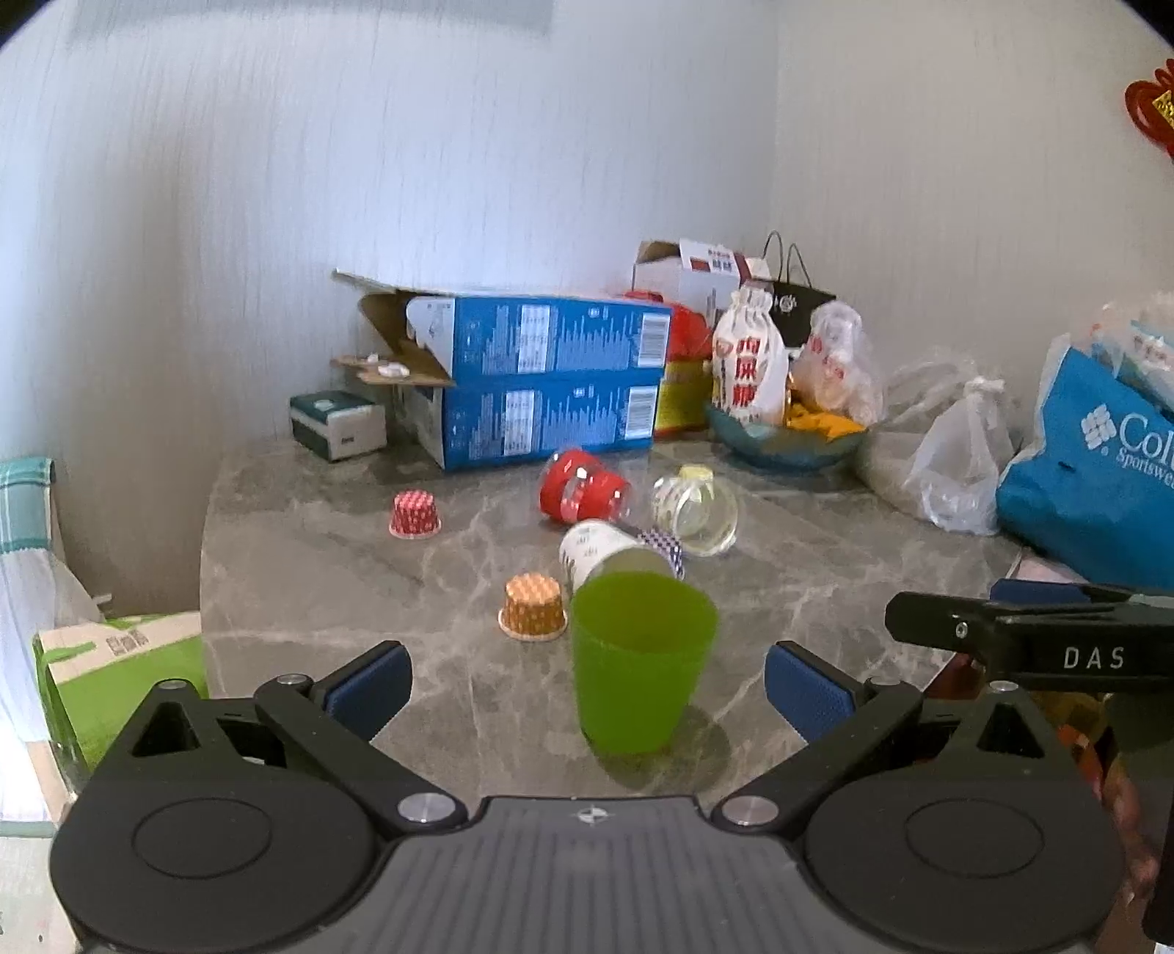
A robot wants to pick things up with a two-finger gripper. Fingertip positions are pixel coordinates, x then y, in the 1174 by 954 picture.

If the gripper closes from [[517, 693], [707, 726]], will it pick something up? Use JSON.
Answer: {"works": false, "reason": "slips"}

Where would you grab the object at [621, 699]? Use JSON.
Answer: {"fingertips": [[553, 640], [723, 666]]}

